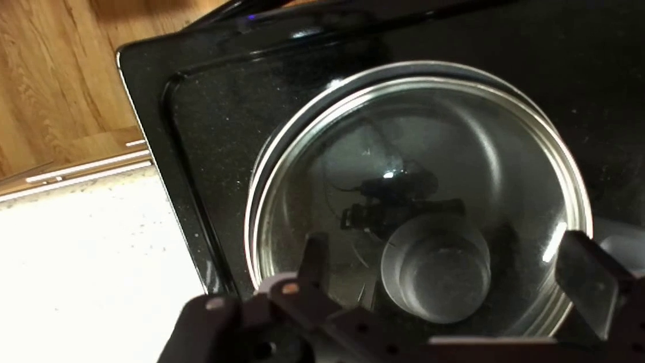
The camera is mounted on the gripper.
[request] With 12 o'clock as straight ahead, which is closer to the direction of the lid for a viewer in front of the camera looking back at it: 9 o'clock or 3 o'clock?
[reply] 9 o'clock
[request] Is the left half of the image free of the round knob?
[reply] Yes
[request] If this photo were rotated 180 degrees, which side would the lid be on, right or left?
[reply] Left
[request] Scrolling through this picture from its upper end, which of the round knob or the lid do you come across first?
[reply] The lid
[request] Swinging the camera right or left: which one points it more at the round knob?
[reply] Right
